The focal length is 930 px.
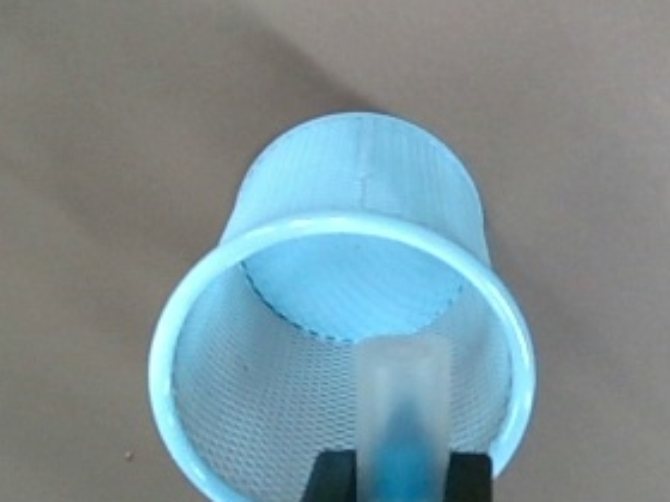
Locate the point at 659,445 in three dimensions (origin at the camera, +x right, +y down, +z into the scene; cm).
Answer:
(12.2, 7.4, 34.1)

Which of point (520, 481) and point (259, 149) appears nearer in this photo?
point (259, 149)

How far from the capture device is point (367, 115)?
0.952 feet

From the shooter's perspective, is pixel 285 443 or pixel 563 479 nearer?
pixel 285 443

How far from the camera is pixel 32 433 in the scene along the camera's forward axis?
34.6 centimetres

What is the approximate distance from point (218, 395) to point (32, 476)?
12.9cm

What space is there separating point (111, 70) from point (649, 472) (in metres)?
0.239

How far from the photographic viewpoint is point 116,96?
0.294m

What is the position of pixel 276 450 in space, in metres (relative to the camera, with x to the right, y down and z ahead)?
(-0.015, 0.054, 0.262)

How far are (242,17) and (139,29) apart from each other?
1.22 inches

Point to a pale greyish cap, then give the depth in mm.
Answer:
(400,474), 150 mm

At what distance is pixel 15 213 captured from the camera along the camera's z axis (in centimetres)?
31.2

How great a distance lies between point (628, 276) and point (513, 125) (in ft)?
0.228

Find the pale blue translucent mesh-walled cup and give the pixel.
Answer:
(345, 321)

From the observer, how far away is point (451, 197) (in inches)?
10.46

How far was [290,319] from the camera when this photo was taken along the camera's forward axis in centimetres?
32.1

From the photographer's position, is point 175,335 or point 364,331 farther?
point 364,331

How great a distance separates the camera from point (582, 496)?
0.351 m

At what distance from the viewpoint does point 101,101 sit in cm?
29.5
